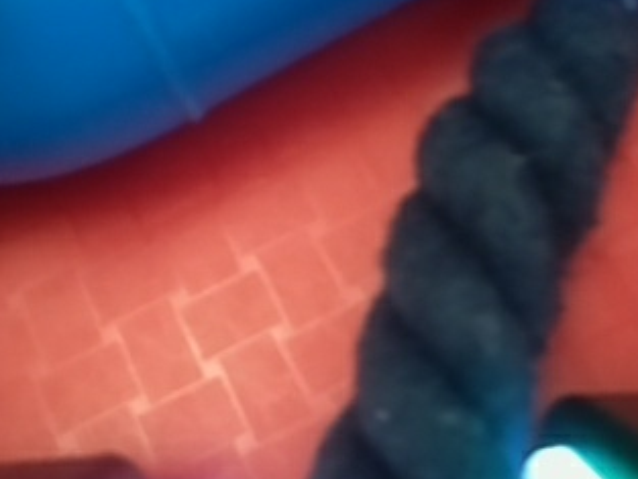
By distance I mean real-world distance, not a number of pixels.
the spot at pixel 308,210–the spot at pixel 125,382 distance: 0.03 meters
spatial distance the spot at pixel 288,3 to the spot at pixel 31,70: 0.03 meters
the spot at pixel 449,94 observed depth: 0.08 meters
the spot at pixel 308,210 depth (from camera): 0.08 meters
the spot at pixel 288,3 depth from viewpoint: 0.07 meters
depth at the spot at pixel 125,382: 0.08 meters
viewer distance to the spot at pixel 113,429: 0.08 meters
